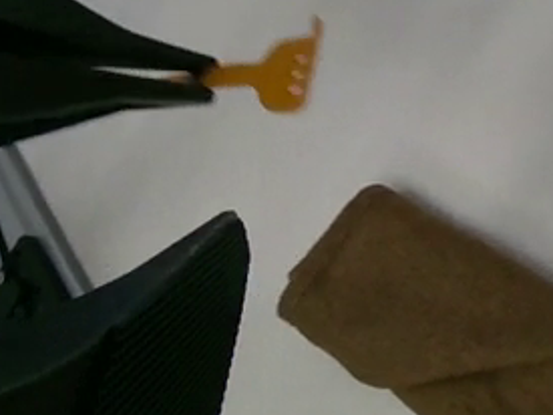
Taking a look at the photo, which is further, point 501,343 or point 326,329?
point 326,329

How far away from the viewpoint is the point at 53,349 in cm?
9.1

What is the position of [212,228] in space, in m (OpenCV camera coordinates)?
(-0.010, 0.003, 0.140)

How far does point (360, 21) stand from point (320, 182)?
0.09 m

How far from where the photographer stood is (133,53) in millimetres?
238

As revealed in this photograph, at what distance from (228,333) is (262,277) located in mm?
325

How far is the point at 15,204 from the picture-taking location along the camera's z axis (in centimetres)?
65.5

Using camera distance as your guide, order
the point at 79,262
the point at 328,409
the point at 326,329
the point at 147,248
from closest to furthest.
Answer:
the point at 326,329, the point at 328,409, the point at 147,248, the point at 79,262

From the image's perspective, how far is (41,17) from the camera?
21.4cm

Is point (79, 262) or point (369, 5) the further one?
point (79, 262)

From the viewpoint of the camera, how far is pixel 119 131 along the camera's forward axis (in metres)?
0.58

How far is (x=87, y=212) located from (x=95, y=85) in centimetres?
37.4

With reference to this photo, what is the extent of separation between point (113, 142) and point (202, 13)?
116 mm

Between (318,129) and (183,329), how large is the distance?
339 mm

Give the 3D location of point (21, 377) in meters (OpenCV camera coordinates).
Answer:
(-0.023, 0.015, 0.080)

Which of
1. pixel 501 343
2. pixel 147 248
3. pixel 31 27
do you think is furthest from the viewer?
pixel 147 248

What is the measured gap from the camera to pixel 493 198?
0.36m

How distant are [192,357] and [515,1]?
0.30 m

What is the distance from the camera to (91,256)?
584 millimetres

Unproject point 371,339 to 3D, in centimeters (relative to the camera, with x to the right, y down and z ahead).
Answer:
(4.4, 6.0, 36.8)

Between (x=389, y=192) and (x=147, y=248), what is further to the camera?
(x=147, y=248)

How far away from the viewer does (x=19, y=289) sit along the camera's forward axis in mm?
619

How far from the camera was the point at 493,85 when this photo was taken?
370 mm
